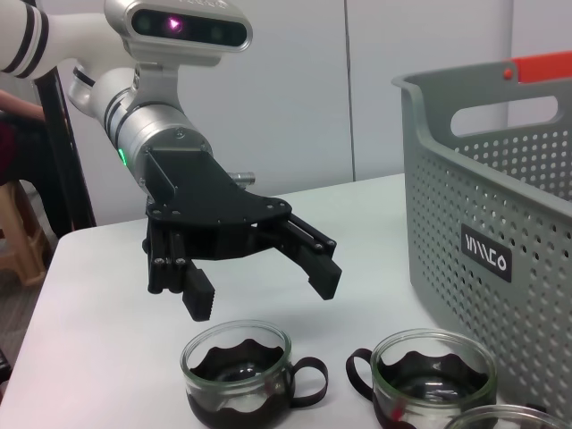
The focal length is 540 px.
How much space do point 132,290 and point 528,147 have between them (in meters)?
0.417

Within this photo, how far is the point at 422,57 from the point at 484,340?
0.522 meters

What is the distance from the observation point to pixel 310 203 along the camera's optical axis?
750mm

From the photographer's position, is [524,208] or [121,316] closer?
[524,208]

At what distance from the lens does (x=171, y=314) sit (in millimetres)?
511

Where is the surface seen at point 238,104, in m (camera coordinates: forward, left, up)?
(0.764, 0.075, 0.160)

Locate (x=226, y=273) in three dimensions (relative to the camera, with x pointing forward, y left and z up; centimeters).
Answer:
(57.8, 6.9, -5.9)

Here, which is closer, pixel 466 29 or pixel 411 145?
pixel 411 145

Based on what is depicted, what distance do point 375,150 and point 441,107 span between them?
0.339 meters

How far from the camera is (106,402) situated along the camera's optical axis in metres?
0.404

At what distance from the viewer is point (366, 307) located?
48.4cm

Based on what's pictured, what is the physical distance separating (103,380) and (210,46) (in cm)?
26.8

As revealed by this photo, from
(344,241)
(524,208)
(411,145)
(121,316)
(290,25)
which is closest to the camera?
(524,208)

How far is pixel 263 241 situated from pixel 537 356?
0.173 meters

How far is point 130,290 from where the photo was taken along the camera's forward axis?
566 millimetres

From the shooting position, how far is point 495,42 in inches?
31.12

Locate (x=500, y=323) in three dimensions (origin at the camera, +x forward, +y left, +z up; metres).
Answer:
(0.343, -0.132, -0.067)

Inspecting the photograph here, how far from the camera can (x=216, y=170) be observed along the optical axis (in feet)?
1.239

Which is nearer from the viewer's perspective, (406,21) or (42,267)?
(406,21)

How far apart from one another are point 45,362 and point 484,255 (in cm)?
36.3

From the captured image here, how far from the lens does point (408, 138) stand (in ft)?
1.412

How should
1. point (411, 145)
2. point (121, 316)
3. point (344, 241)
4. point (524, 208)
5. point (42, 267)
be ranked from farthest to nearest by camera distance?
point (42, 267) → point (344, 241) → point (121, 316) → point (411, 145) → point (524, 208)

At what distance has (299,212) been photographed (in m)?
0.721
